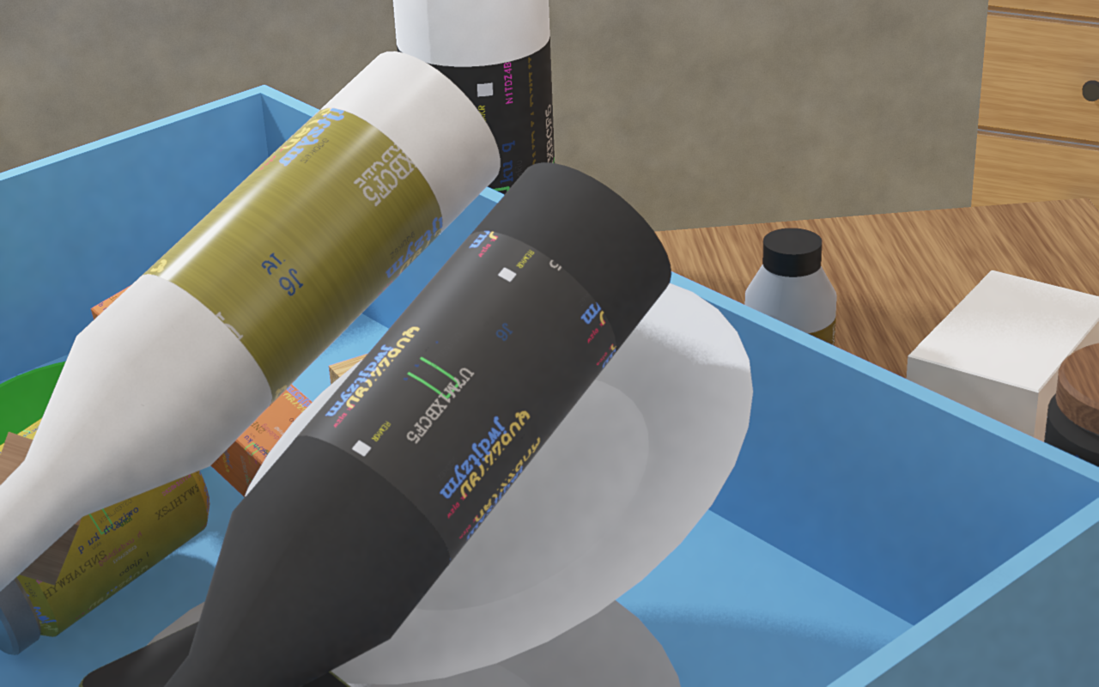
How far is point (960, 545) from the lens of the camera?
2.630ft

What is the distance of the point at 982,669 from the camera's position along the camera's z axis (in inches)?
27.06

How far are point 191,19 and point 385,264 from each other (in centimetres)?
63.5

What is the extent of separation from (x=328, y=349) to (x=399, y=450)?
399 mm

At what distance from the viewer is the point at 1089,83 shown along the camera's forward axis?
7.918 feet

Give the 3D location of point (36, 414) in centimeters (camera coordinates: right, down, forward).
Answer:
(-27.4, 3.8, 100.1)

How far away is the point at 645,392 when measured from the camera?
80.0 cm

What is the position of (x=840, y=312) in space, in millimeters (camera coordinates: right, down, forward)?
(170, -18, 1100)

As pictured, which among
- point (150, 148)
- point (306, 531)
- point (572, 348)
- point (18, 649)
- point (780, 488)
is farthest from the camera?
point (150, 148)

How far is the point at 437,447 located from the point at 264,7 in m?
0.756

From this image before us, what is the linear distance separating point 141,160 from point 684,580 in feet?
1.356

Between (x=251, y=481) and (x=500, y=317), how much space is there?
8.33 inches

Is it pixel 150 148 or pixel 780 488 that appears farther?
pixel 150 148

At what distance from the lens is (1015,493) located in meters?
0.766

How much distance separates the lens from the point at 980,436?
0.769 m

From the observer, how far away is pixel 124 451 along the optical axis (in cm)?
74.1

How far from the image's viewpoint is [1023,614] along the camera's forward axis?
0.694 m

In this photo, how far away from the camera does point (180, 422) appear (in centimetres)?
74.4

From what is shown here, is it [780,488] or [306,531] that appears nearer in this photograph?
[306,531]

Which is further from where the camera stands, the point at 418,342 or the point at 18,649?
the point at 18,649

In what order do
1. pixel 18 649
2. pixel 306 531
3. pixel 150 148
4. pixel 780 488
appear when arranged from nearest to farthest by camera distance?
pixel 306 531
pixel 18 649
pixel 780 488
pixel 150 148

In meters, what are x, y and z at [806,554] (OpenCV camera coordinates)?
(0.121, 0.099, 0.882)

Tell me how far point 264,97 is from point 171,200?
3.23 inches
